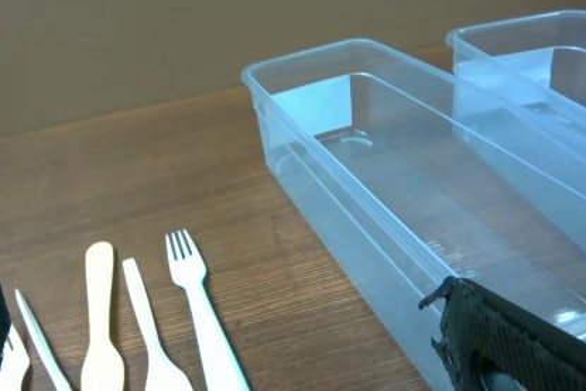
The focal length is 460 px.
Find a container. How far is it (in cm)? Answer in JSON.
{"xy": [425, 188], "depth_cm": 38.8}
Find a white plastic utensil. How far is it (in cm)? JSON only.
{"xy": [102, 369], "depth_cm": 28.5}
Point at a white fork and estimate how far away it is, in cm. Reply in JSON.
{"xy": [187, 254], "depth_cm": 36.3}
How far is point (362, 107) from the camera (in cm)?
46.0
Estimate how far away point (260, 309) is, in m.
0.307
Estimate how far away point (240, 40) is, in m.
0.605
